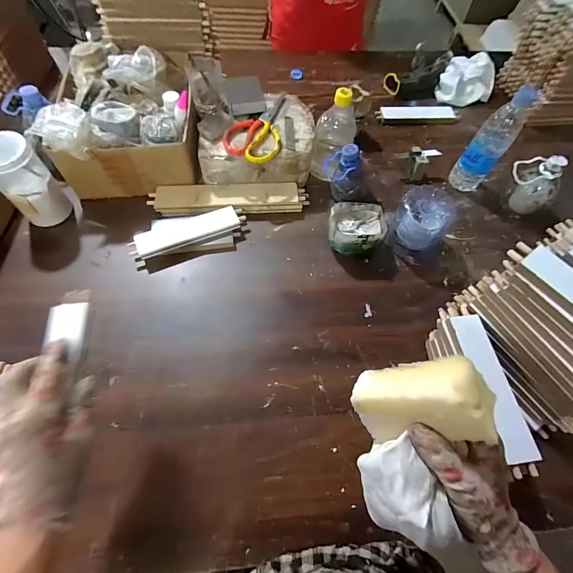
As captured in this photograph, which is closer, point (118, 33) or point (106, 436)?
point (106, 436)

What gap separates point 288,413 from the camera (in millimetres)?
484

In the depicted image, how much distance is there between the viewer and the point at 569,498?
17.24 inches

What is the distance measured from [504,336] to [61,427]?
54.2 centimetres

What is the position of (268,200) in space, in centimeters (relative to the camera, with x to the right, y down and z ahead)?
(-3.6, -17.2, 64.1)

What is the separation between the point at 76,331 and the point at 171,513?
0.28 meters

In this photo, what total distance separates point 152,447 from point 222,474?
0.10 meters

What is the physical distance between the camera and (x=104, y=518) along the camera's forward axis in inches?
16.23

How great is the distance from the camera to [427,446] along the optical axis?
0.25 metres

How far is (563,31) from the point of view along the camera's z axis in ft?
2.39

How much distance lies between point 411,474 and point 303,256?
16.76 inches

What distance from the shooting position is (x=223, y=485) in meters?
0.44

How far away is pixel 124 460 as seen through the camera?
441 millimetres

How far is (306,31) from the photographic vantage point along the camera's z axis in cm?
104.6

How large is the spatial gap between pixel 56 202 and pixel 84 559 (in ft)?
1.90

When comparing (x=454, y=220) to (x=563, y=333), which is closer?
(x=563, y=333)

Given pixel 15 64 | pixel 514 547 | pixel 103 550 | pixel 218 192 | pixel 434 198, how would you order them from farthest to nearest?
1. pixel 15 64
2. pixel 218 192
3. pixel 434 198
4. pixel 103 550
5. pixel 514 547

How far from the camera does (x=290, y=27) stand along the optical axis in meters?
1.04

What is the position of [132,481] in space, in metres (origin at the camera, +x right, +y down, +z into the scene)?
(-0.208, 0.263, 0.431)

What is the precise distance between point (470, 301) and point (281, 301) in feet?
1.01

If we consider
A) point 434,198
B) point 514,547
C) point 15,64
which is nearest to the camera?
point 514,547

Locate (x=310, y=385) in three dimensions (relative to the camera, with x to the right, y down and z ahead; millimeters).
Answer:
(38, 156, 505)

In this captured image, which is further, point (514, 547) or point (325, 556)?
point (325, 556)
